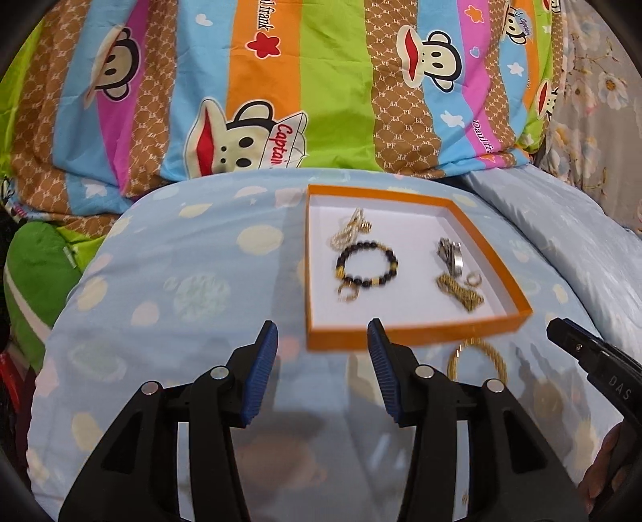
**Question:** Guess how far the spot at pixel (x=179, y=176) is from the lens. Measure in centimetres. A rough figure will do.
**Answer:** Roughly 37 centimetres.

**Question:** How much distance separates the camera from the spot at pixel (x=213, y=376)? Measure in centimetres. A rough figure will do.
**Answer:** Roughly 7 centimetres.

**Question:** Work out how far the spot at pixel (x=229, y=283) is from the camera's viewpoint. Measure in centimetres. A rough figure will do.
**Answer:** 21 centimetres.

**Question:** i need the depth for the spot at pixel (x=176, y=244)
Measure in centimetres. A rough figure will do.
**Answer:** Somewhere near 23 centimetres.

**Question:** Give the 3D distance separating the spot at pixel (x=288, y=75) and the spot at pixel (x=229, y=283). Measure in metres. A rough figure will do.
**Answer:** About 0.39 metres.

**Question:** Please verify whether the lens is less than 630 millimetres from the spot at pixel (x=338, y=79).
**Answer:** yes

